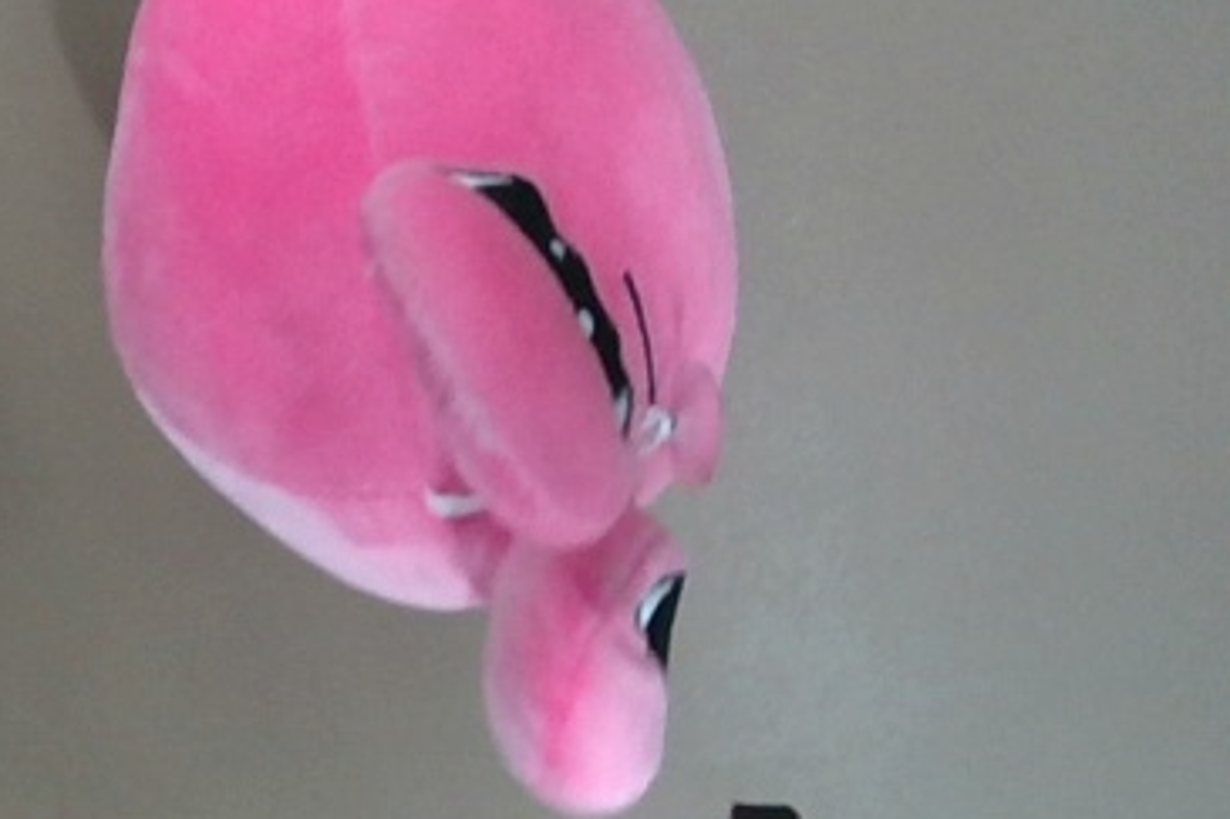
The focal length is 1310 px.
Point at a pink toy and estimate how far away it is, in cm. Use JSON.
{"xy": [419, 257], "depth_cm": 18.3}
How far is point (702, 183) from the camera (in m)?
0.264
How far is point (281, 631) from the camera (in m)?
0.439
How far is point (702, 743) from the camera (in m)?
0.453
